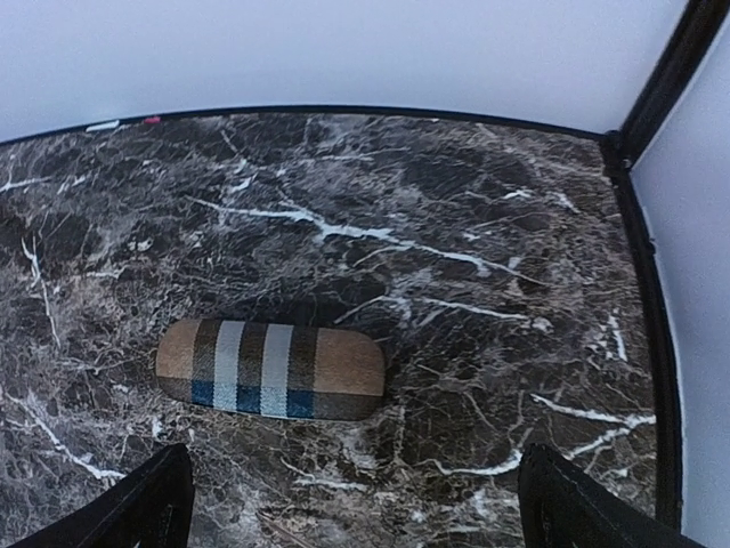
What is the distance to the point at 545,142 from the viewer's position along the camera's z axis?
1.185 ft

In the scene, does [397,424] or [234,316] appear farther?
[234,316]

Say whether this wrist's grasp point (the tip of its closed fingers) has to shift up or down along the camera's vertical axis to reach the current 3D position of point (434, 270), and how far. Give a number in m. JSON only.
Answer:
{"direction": "up", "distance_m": 0.056}

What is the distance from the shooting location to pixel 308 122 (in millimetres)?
381

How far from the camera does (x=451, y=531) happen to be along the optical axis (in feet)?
0.708

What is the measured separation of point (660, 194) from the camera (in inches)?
13.34

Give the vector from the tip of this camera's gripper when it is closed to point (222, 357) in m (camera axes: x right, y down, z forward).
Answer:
(-0.085, 0.001, 0.145)

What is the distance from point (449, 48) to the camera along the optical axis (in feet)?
1.085

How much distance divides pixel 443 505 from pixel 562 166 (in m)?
0.326

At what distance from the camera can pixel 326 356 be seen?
0.776 ft

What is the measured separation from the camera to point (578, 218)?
0.318 m

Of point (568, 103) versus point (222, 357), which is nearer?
point (222, 357)

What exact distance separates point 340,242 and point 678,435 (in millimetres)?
336

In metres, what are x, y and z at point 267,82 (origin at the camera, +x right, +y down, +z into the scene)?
(-0.094, -0.208, 0.384)

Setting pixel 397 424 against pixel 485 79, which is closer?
pixel 397 424

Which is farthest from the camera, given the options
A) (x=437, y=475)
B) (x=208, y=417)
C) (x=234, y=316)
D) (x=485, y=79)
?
(x=485, y=79)

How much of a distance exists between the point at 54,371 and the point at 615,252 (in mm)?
518

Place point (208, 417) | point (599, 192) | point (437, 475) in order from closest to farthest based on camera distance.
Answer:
point (437, 475) → point (208, 417) → point (599, 192)

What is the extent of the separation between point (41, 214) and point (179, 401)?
12.32 inches

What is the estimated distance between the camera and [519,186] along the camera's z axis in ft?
1.100

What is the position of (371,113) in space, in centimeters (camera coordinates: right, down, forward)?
(1.8, -16.8, 38.4)

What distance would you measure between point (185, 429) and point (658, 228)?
0.498 meters

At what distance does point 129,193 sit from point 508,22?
1.343 feet

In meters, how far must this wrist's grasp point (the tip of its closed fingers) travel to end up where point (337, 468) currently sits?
0.165

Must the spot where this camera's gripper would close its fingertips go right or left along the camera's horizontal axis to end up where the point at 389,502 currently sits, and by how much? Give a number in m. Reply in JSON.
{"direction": "right", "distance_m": 0.023}

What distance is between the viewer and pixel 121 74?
36.5cm

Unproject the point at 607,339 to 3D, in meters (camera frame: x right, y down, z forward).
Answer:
(0.204, 0.052, 0.267)
